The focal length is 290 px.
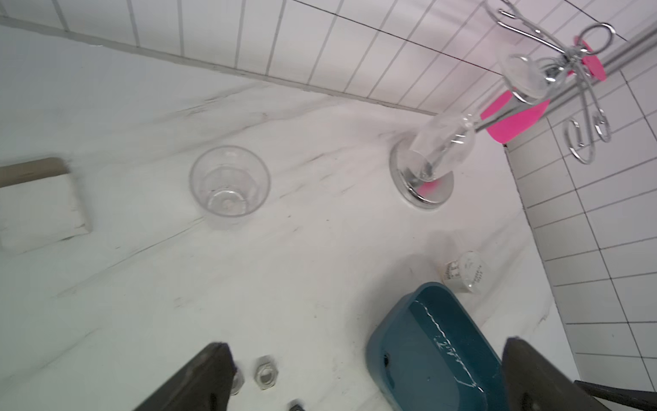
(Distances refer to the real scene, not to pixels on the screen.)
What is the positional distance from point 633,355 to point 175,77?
934 millimetres

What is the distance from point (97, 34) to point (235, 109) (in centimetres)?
20.0

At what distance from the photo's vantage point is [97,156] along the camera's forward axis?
0.373 meters

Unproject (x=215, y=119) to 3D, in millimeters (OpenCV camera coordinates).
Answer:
(-165, -121, 442)

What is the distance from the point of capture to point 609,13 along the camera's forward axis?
1.482 ft

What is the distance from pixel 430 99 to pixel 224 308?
55.3 centimetres

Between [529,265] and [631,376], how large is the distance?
0.248 m

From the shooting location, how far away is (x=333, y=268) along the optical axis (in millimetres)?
441

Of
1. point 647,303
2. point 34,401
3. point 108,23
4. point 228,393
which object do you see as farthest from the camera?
point 647,303

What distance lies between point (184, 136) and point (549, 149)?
0.754 m

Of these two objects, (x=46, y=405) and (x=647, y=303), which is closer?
(x=46, y=405)

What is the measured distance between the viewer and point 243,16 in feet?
1.375

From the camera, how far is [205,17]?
0.418 meters

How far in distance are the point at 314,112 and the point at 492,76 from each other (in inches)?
15.65

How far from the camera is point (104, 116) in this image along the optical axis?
0.388 m

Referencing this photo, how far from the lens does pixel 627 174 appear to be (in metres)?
0.511

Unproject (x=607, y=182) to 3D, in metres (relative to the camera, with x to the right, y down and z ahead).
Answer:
(0.577, -0.045, 0.539)

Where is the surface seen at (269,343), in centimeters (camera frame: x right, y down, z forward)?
(-7.1, 16.1, 38.0)

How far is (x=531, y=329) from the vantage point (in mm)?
559

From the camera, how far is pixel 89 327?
32.4cm

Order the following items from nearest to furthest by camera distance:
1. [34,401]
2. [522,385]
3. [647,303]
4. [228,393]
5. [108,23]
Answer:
[522,385]
[228,393]
[34,401]
[108,23]
[647,303]

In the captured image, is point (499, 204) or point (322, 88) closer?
point (322, 88)

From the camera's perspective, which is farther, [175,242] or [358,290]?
[358,290]
